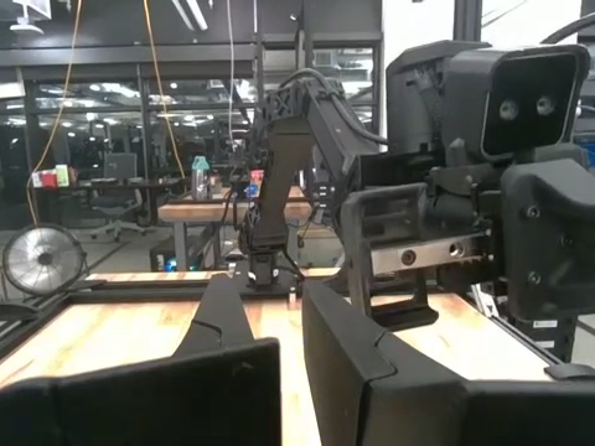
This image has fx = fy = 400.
When you look at this photo, can you tell me which of the two, the point at (x=573, y=369) or the point at (x=555, y=337), is positioned farther away from the camera that took it?
A: the point at (x=573, y=369)
B: the point at (x=555, y=337)
Answer: B: the point at (x=555, y=337)
What's the z-distance of the point at (x=482, y=138) from the camera?
A: 0.091 meters
B: 0.188 meters
C: 0.388 meters
D: 0.044 meters
Answer: B: 0.188 meters
How distant is the point at (x=573, y=369) from the point at (x=44, y=257)?
A: 2.266 meters
B: 3.342 meters
Answer: B: 3.342 meters
Could you figure out which of the point at (x=117, y=316) and the point at (x=15, y=154) is farther away?
A: the point at (x=15, y=154)
B: the point at (x=117, y=316)
Answer: A: the point at (x=15, y=154)
In this picture, how far from the camera is the point at (x=529, y=238)?
A: 0.255 meters
B: 0.152 meters
Answer: B: 0.152 meters
How far from the camera would you say the point at (x=44, y=257) is?
A: 5.473 meters
B: 2.940 meters
Answer: B: 2.940 meters
Measure how far the point at (x=15, y=154) and the point at (x=555, y=337) are from each other.
A: 9.099 meters
B: 5.018 meters
Answer: B: 5.018 meters
